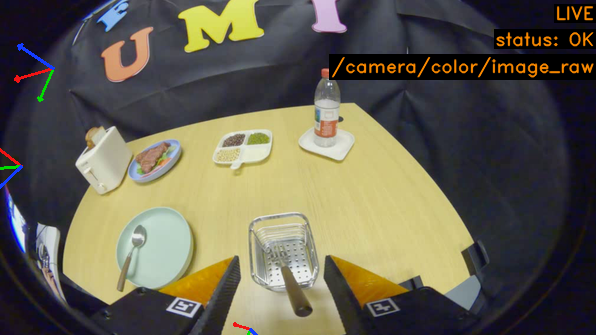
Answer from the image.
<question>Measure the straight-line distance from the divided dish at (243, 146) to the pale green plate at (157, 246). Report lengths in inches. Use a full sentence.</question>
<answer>The divided dish at (243, 146) and the pale green plate at (157, 246) are 14.2 inches apart.</answer>
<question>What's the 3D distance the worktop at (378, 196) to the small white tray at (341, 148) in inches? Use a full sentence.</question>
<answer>The actual distance between the worktop at (378, 196) and the small white tray at (341, 148) is close to 7.0 inches.</answer>
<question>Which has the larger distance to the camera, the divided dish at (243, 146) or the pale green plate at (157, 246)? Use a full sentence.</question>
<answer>Out of the divided dish at (243, 146) and the pale green plate at (157, 246), the one further from the camera is the divided dish.</answer>
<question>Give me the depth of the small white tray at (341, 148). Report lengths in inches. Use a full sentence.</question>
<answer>Measured from the camera, the small white tray at (341, 148) is 18.8 inches away.</answer>
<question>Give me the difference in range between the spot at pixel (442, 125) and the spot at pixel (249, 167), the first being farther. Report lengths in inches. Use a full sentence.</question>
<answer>Behind the spot at pixel (249, 167), at a greater camera distance, sits the spot at pixel (442, 125), by 6.5 inches.</answer>
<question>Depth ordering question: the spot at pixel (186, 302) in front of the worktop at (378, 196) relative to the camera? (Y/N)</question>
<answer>Y</answer>
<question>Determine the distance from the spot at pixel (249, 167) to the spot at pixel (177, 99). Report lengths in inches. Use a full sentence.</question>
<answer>The distance from the spot at pixel (249, 167) to the spot at pixel (177, 99) is 24.2 inches.</answer>
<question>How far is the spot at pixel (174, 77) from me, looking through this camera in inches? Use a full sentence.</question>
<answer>In camera coordinates, the spot at pixel (174, 77) has a depth of 24.5 inches.</answer>
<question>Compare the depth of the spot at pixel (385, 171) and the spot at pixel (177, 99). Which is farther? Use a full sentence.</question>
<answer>Comparing how far the spot at pixel (385, 171) and the spot at pixel (177, 99) are from the camera, the farther is the spot at pixel (177, 99).</answer>
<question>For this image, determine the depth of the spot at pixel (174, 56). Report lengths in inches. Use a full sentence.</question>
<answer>The camera is separated from the spot at pixel (174, 56) by 21.8 inches.</answer>
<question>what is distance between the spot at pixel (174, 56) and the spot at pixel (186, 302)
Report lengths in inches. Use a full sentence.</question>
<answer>Taking depth into account, the spot at pixel (174, 56) and the spot at pixel (186, 302) are 37.4 inches apart.</answer>
